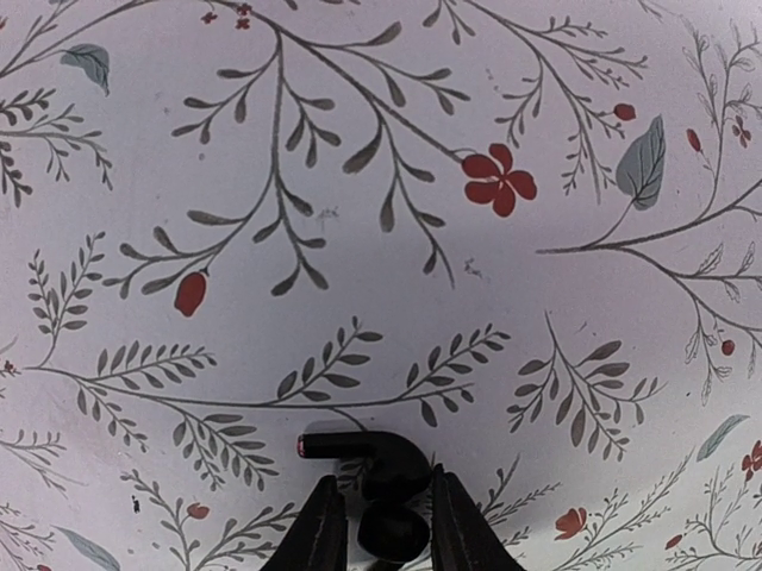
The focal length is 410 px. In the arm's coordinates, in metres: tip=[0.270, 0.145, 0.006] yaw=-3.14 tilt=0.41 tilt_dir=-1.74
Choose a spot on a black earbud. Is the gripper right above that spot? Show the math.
Black earbud: pixel (393, 534)
Spot straight below the gripper: (388, 491)
Gap right in the image ≈ 0.001 m
Gap up in the image ≈ -0.012 m
Image right, in the arm's axes = (cos(yaw), sin(yaw)) = (cos(-3.14), sin(-3.14)) = (-1.000, -0.002)
Image up, in the arm's axes = (-sin(yaw), cos(yaw)) = (0.002, -1.000)
Move = gap right × image right + gap up × image up = 0.001 × (-1.000, -0.002) + (-0.012) × (0.002, -1.000) = (-0.001, 0.012) m
New position = tip + move = (0.270, 0.145) + (-0.001, 0.012) = (0.269, 0.157) m
Distance to move = √((-0.001)² + 0.012²) = 0.012 m
Lined up (within 0.02 m)? 0.012 < 0.02, so yes
